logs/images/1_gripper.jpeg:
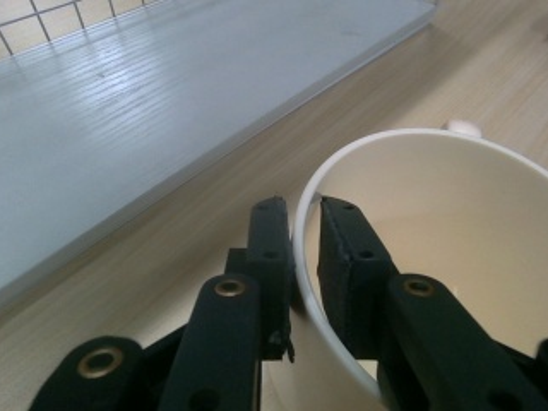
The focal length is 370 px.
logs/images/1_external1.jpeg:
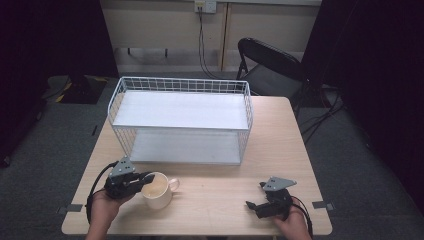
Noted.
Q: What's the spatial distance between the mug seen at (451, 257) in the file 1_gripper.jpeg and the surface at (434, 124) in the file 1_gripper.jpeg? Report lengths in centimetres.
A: 11.5cm
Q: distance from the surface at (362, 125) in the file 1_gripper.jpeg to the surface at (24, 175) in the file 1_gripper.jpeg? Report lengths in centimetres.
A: 19.7cm
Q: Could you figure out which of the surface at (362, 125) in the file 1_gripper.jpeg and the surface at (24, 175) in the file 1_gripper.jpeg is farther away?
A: the surface at (362, 125) in the file 1_gripper.jpeg
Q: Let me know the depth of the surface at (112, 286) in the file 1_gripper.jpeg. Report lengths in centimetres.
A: 16.9cm
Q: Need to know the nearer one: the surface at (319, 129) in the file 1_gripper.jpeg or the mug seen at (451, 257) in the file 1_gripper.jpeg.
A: the mug seen at (451, 257) in the file 1_gripper.jpeg
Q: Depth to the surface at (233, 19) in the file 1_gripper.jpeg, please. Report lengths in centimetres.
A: 28.2cm
